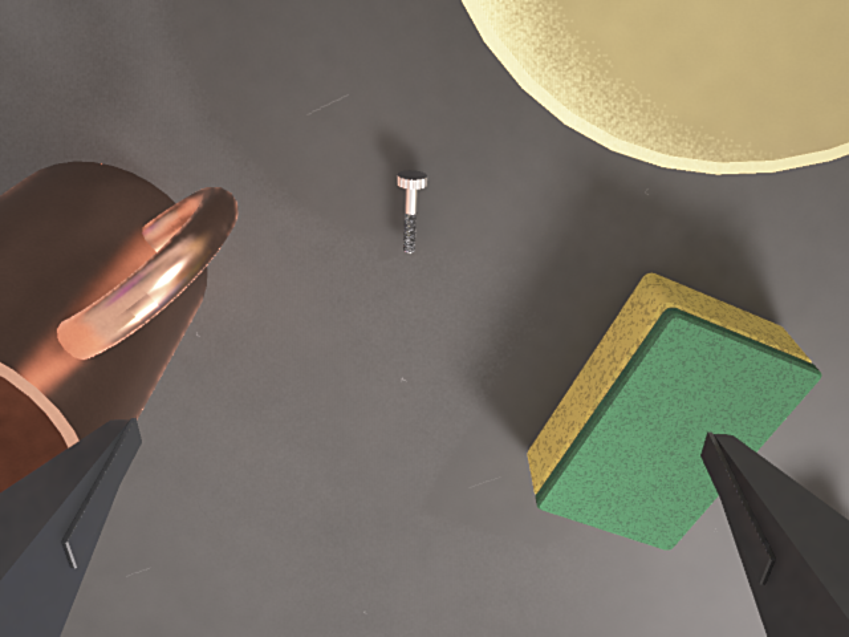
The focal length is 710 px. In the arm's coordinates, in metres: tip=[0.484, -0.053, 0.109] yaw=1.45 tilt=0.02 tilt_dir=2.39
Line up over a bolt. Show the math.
Bolt: at (410, 203)
Spot straight below the gripper: (422, 182)
Offset right in the image ≈ -0.003 m
Offset up in the image ≈ -0.007 m
Image right, in the arm's axes = (cos(yaw), sin(yaw)) = (cos(1.45), sin(1.45)) = (0.121, 0.993)
Image up, in the arm's axes = (-sin(yaw), cos(yaw)) = (-0.993, 0.121)
Move = offset right · image right + offset up · image up = -0.003 · (0.121, 0.993) + (-0.007) · (-0.993, 0.121) = (0.007, -0.004) m
New position = tip + move = (0.484, -0.053) + (0.007, -0.004) = (0.491, -0.057) m
Distance to move = √(0.007² + (-0.004)²) = 0.008 m
Lined up to begin with (within 0.02 m)? 0.008 < 0.02, so yes
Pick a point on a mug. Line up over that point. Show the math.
Mug: at (72, 266)
Spot straight below the gripper: (422, 182)
Offset right in the image ≈ -0.086 m
Offset up in the image ≈ -0.004 m
Image right, in the arm's axes = (cos(yaw), sin(yaw)) = (cos(1.45), sin(1.45)) = (0.121, 0.993)
Image up, in the arm's axes = (-sin(yaw), cos(yaw)) = (-0.993, 0.121)
Move = offset right · image right + offset up · image up = -0.086 · (0.121, 0.993) + (-0.004) · (-0.993, 0.121) = (-0.006, -0.086) m
New position = tip + move = (0.484, -0.053) + (-0.006, -0.086) = (0.478, -0.139) m
Distance to move = √((-0.006)² + (-0.086)²) = 0.086 m
Lined up to begin with (within 0.02 m)? 0.086 ≥ 0.02, so no
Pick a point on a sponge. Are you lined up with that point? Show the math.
Sponge: at (663, 412)
Spot straight below the gripper: (422, 182)
Offset right in the image ≈ 0.081 m
Offset up in the image ≈ -0.070 m
Image right, in the arm's axes = (cos(yaw), sin(yaw)) = (cos(1.45), sin(1.45)) = (0.121, 0.993)
Image up, in the arm's axes = (-sin(yaw), cos(yaw)) = (-0.993, 0.121)
Move = offset right · image right + offset up · image up = 0.081 · (0.121, 0.993) + (-0.070) · (-0.993, 0.121) = (0.079, 0.072) m
New position = tip + move = (0.484, -0.053) + (0.079, 0.072) = (0.563, 0.019) m
Distance to move = √(0.079² + 0.072²) = 0.107 m
Lined up (within 0.02 m)? 0.107 ≥ 0.02, so no
